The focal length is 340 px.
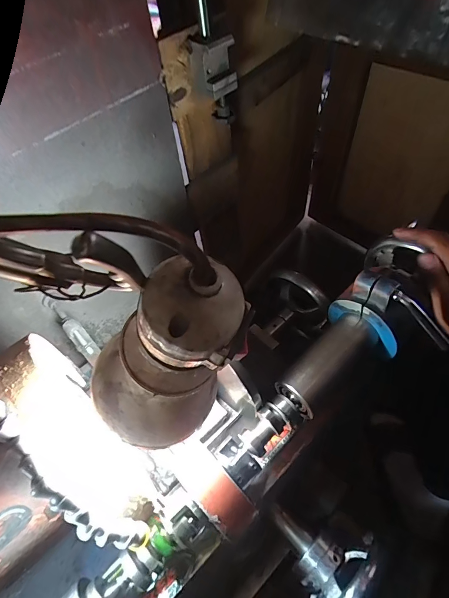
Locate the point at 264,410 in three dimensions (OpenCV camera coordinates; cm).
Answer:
(3.7, 10.3, 31.7)

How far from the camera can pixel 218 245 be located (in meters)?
1.104

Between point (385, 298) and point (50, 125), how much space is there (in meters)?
0.408

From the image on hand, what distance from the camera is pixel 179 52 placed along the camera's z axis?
0.463 m

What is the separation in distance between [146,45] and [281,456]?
19.54 inches

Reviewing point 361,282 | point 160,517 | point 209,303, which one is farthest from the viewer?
point 361,282

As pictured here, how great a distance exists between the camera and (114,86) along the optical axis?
413 mm

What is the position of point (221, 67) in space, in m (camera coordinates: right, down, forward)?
(-0.005, -0.329, 0.486)

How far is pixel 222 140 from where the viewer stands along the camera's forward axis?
0.611 metres

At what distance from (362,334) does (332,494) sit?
57.4 centimetres

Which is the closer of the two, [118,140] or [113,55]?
[113,55]

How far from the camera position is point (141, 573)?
0.846 ft

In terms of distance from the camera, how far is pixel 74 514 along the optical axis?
19.9cm

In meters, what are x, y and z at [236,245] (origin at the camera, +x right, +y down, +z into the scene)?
(0.039, -0.173, 1.112)

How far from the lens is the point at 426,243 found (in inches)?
13.39

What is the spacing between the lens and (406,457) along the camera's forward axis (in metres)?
0.706

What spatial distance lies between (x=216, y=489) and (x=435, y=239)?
305 millimetres

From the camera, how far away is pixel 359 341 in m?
0.337

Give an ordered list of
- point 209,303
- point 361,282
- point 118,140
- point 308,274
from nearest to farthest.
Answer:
point 209,303 < point 361,282 < point 118,140 < point 308,274

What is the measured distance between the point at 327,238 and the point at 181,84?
3.248 feet

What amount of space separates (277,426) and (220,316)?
24.3 cm

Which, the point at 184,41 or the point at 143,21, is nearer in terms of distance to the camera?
the point at 143,21

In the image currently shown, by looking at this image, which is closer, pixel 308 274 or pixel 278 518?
pixel 278 518
